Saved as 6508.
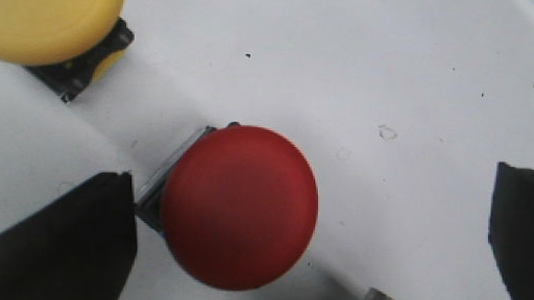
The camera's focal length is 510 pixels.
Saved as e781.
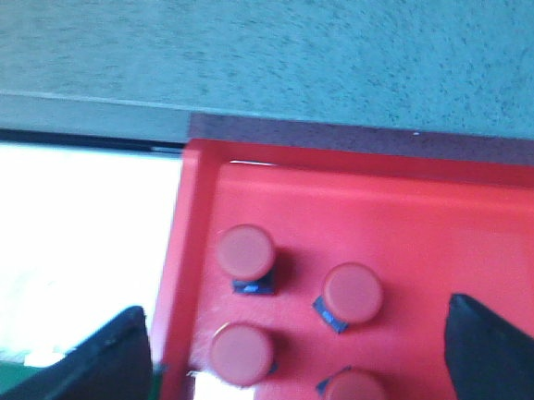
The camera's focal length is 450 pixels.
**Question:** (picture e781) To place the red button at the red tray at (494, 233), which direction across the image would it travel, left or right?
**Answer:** Right.

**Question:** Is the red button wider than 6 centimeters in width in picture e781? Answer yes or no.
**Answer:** No.

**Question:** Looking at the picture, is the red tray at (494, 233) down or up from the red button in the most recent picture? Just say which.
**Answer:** Up.

